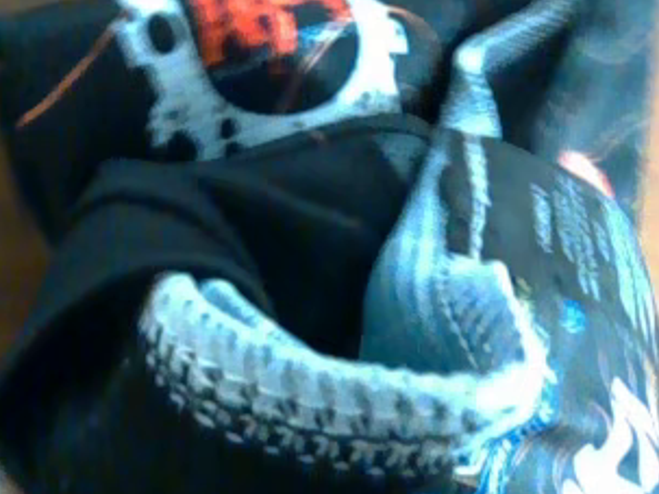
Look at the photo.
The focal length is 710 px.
Depth of the surface at (140, 416) from the viewer in centimeters? A rough figure will do. Return JSON. -> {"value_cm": 6}
What margin of depth does the surface at (251, 64) have over the surface at (201, 492) in centimeters? A rough figure will do. Return JSON. -> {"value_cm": 3}
Who is nearer to the camera, the surface at (653, 196) or the surface at (253, 62)? Return JSON. -> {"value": "surface at (253, 62)"}
What's the camera depth reading for the surface at (129, 81) in centimeters? A rough figure will do. Return JSON. -> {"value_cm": 9}
Camera distance of the surface at (268, 107) in centimeters? A rough figure will do. Return JSON. -> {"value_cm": 10}
How much distance lies between the surface at (268, 107) and the surface at (140, 416), point to point in centimeters? A rough figure will do. Return JSON. -> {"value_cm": 5}
Please estimate how far the surface at (251, 64) lies from the surface at (201, 492). Measure in centimeters. A rough figure will do. Return JSON. -> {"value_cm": 6}
